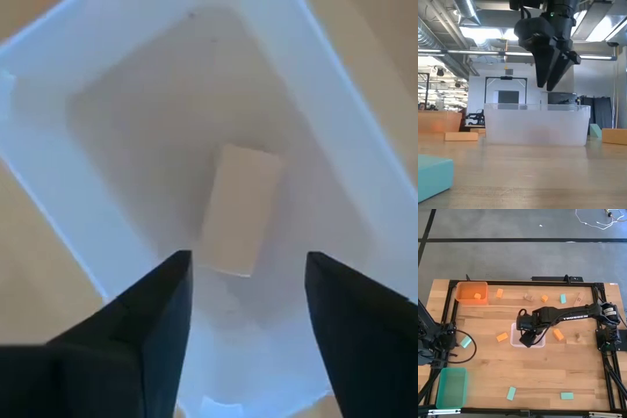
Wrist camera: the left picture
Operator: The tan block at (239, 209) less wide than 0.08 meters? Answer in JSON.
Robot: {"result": true}
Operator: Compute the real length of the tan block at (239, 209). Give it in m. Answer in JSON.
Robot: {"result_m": 0.063}
